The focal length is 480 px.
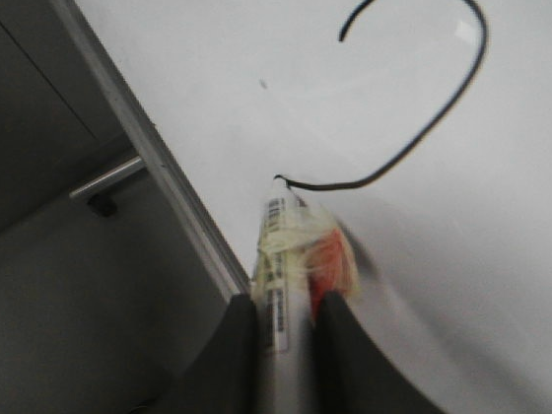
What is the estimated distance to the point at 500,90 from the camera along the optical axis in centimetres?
13.3

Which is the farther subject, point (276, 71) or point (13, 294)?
point (13, 294)

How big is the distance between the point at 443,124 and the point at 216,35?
0.388 feet

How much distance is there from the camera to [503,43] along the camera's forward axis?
132 mm

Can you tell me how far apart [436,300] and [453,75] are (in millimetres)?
70

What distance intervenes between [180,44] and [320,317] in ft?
0.59

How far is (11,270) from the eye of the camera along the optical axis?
1.29 meters

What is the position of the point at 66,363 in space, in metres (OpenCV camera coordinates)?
(-0.490, 0.366, 1.164)

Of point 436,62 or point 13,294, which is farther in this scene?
point 13,294

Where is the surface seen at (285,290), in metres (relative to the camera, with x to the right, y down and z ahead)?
(0.002, 0.019, 0.113)

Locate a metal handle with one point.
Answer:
(105, 182)

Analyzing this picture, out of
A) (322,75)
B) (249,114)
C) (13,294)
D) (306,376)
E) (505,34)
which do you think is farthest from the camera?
(13,294)

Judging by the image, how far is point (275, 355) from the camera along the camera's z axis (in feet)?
0.31

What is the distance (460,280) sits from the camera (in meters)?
0.15

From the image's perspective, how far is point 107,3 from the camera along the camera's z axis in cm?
28.5

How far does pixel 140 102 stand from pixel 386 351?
0.19m

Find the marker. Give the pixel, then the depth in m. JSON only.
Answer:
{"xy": [280, 251], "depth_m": 0.128}

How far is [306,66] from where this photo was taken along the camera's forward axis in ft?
0.60

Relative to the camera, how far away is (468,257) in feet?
0.47
